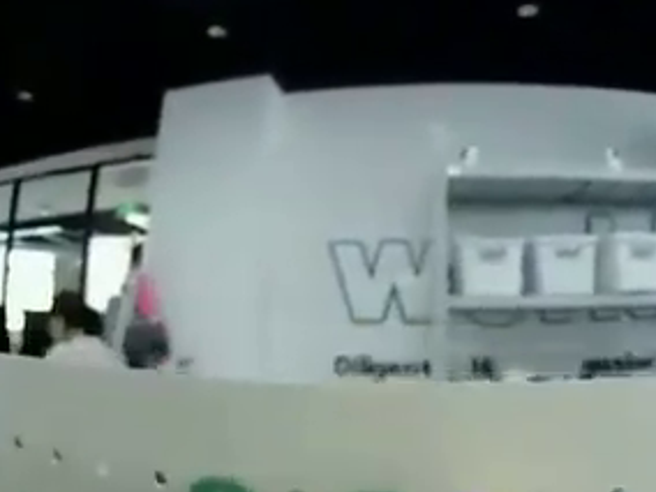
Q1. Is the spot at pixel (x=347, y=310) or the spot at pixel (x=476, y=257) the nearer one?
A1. the spot at pixel (x=476, y=257)

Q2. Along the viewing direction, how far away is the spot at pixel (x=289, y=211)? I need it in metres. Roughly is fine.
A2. 2.8 m

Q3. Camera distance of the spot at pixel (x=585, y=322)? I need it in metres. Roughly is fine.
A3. 2.2 m

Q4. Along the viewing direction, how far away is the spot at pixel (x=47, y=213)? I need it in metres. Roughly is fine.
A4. 3.8 m

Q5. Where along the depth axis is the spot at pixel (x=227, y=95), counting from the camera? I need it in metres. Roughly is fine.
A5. 2.9 m

